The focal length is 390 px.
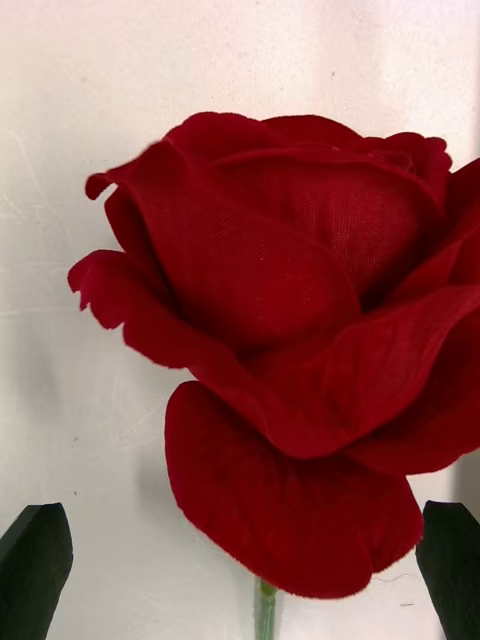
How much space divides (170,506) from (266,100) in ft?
0.424

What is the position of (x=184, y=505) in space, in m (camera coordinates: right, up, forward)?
(-0.008, -0.030, 0.064)

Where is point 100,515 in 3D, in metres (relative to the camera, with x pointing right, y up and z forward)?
(-0.046, -0.067, 0.134)

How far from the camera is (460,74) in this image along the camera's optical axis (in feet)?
0.334

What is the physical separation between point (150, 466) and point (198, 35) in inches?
4.94

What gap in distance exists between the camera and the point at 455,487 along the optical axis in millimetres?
136

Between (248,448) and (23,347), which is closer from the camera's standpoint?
(248,448)

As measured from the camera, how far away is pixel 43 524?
0.090m

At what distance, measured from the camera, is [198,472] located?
0.068 metres

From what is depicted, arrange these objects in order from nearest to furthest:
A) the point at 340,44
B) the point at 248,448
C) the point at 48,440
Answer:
the point at 248,448 → the point at 340,44 → the point at 48,440

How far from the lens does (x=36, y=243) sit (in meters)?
0.110

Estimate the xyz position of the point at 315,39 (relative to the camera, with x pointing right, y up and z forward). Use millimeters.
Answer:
(20, 72, 99)

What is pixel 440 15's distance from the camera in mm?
98

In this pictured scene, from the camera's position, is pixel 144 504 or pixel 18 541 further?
pixel 144 504

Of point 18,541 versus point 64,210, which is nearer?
point 18,541

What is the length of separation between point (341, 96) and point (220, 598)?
0.564 feet

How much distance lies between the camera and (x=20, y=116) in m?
0.101

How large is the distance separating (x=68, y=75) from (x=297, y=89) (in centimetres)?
5.9

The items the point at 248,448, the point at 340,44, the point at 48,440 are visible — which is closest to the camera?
the point at 248,448

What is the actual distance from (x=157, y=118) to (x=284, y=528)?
99mm

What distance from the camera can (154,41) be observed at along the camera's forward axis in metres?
0.098

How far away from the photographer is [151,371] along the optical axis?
0.396 feet

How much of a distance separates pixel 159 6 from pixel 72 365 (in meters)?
0.099
